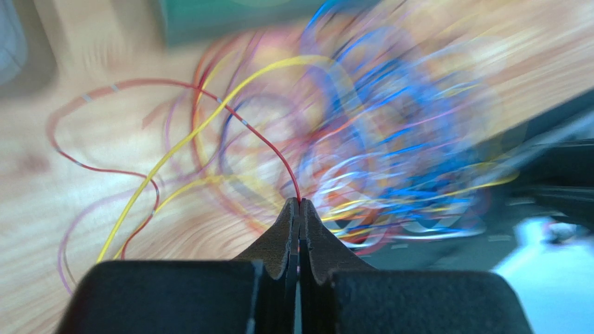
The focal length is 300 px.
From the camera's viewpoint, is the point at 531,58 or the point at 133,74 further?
the point at 531,58

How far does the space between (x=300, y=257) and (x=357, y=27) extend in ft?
0.95

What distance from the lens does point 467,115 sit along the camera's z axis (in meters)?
0.38

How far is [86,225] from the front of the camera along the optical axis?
0.21 metres

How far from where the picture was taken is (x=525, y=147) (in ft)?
1.44

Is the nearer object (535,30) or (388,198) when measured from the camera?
(388,198)

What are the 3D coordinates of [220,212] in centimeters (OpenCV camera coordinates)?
(-6.7, 3.5, 24.8)

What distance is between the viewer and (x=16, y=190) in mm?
192

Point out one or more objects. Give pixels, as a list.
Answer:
- yellow wire [189,138]

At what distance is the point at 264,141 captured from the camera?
0.27 metres

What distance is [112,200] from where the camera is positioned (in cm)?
21.5

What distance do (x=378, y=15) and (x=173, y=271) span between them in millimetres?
352

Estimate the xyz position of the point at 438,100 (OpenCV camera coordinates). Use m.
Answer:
(0.165, -0.083, 0.359)

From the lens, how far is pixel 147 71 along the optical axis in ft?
0.74

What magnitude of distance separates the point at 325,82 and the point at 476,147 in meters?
0.23

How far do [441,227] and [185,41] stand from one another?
331mm

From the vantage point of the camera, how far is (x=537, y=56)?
457mm

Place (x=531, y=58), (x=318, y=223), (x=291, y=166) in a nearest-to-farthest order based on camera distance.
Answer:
(x=318, y=223), (x=291, y=166), (x=531, y=58)
